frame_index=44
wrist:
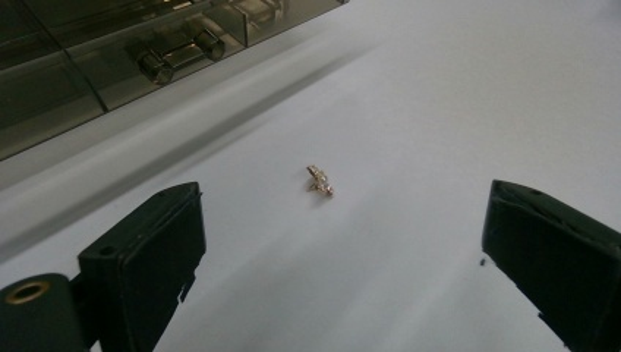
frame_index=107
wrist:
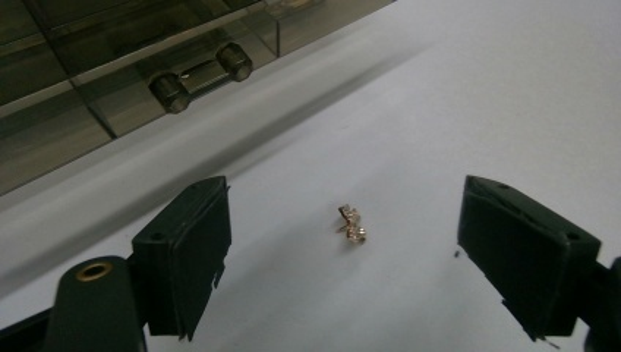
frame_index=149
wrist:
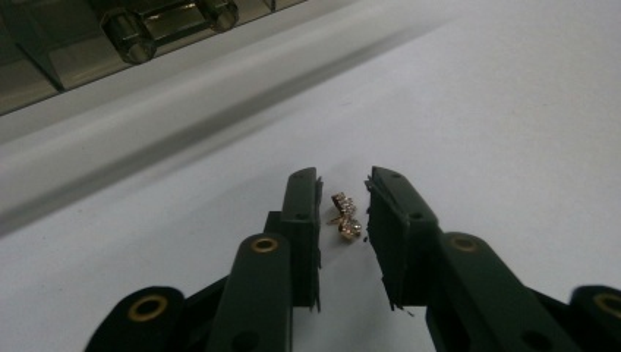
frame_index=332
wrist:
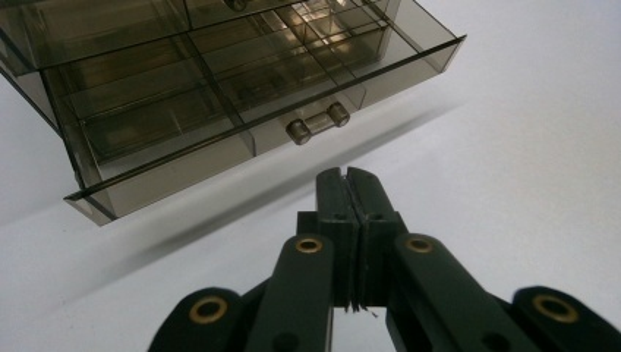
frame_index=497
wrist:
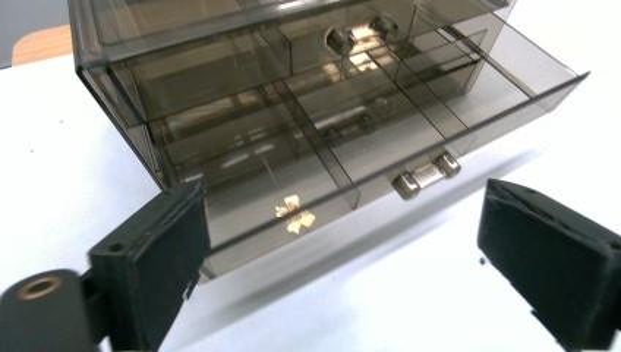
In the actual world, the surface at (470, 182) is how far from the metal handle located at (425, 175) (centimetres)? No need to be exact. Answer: Looks like 8cm.
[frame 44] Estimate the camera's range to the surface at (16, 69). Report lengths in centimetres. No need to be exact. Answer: Depth: 10cm.
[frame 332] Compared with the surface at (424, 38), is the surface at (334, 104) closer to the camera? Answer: yes
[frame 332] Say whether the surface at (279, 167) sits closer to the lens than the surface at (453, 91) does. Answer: yes
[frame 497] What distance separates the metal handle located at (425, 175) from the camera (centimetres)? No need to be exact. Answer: It's 15cm away.
